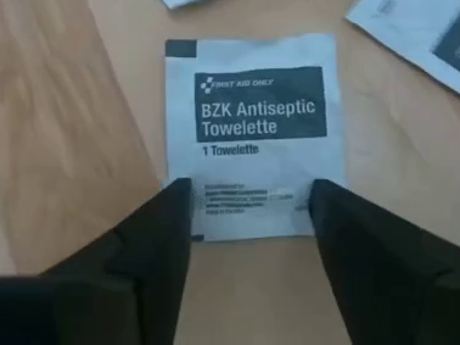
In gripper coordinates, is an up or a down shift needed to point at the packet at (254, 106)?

Up.

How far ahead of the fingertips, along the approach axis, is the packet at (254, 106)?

Roughly 9mm.

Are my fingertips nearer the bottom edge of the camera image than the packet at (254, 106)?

Yes.

